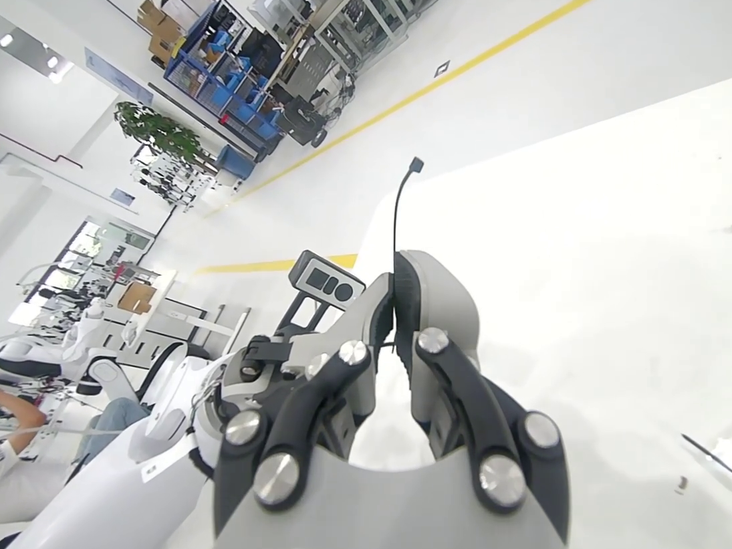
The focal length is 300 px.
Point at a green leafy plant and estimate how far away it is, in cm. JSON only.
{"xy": [142, 122], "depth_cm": 447.7}
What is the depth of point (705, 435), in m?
0.212
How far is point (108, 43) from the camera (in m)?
3.798
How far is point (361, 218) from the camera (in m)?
2.159
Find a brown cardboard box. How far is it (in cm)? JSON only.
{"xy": [136, 299], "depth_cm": 238.1}
